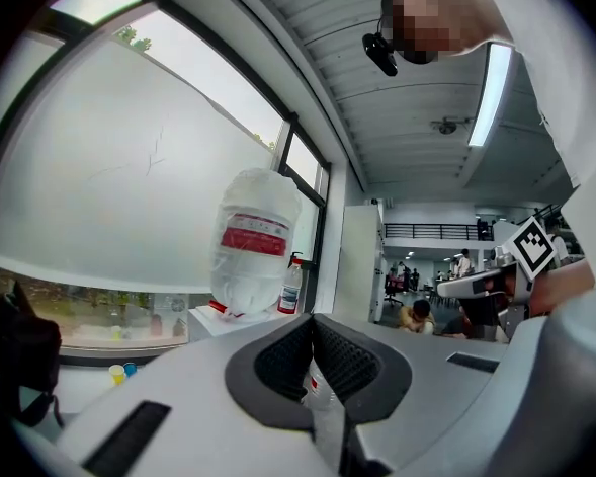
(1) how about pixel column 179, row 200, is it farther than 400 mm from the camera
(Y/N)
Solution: Y.
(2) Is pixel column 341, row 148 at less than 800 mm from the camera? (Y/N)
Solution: N.
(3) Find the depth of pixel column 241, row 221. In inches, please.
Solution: 16.2 in.
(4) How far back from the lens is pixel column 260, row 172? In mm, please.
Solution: 437 mm.
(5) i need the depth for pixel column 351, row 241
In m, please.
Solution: 1.715 m.
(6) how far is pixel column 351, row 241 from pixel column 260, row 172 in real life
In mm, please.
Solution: 1494 mm.
